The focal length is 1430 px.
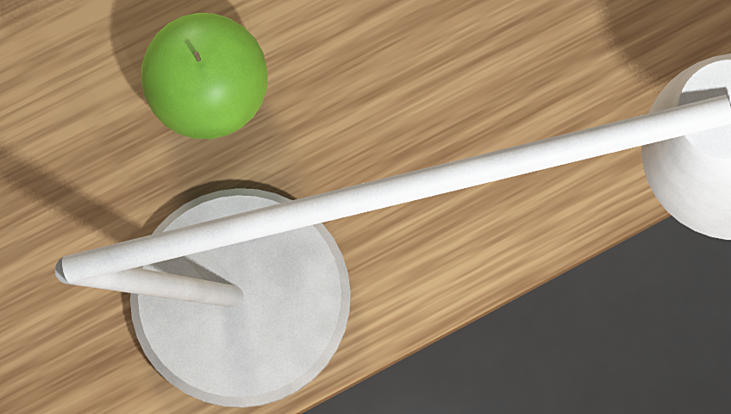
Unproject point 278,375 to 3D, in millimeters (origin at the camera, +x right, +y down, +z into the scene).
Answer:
(-47, 91, 769)

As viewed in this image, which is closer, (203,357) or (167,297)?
(167,297)

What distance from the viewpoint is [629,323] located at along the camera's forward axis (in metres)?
1.688

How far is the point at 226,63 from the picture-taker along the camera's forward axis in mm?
757

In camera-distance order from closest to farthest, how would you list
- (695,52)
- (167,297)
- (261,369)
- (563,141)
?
1. (563,141)
2. (167,297)
3. (261,369)
4. (695,52)

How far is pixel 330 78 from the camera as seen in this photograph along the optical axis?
32.28 inches

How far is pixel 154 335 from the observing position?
0.773m

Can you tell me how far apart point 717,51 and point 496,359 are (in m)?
0.896

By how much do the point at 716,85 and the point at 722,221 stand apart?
82 mm

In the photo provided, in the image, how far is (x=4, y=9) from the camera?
82.6 centimetres

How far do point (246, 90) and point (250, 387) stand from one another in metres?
0.159

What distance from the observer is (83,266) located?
1.952ft

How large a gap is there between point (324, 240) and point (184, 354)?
0.098 metres

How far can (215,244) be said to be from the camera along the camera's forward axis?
590 mm

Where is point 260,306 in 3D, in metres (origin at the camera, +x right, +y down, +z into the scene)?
(-0.057, 0.054, 0.776)

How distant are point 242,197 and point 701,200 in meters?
0.273

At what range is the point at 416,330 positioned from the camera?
79.2 centimetres

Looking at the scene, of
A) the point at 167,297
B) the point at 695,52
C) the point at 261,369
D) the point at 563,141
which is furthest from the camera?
the point at 695,52

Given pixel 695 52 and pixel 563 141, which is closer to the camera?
pixel 563 141

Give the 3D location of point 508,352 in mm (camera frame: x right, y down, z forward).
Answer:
(168, 171, 1680)

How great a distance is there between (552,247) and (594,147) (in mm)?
238

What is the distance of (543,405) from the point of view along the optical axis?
1669mm
